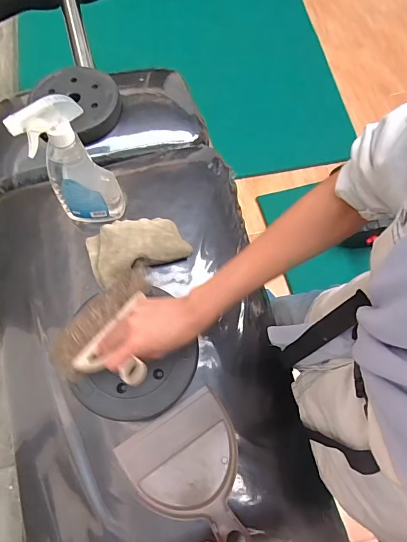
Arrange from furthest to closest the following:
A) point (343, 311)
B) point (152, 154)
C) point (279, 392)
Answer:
point (152, 154)
point (279, 392)
point (343, 311)

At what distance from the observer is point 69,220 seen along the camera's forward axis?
60.7 cm

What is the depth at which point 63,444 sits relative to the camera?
0.518 metres

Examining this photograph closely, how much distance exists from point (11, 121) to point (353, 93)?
5.317 ft

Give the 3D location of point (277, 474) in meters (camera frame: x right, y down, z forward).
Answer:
(0.103, 0.288, 0.522)

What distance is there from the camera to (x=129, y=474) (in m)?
0.496

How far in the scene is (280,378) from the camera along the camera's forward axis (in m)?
0.557

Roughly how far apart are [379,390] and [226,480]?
13.38 inches

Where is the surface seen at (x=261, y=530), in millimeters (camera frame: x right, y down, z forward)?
(76, 345, 488)

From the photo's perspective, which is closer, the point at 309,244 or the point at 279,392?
the point at 309,244

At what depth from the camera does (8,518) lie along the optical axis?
3.309ft

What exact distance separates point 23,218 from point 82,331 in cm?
25.4

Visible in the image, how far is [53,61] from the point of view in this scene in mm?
1331

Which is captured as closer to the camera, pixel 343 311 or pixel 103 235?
pixel 343 311

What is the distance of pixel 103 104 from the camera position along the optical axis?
2.291 feet

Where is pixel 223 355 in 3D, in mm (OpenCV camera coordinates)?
(32, 141, 614)

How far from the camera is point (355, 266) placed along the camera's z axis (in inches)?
31.04

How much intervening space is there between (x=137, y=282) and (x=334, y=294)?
0.280 m

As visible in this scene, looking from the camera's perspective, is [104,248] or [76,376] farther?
[104,248]

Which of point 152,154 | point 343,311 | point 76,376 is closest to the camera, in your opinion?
point 343,311

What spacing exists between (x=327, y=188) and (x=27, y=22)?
128.4 centimetres

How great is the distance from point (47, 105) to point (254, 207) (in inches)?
42.21

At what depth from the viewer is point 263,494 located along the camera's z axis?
0.507 metres
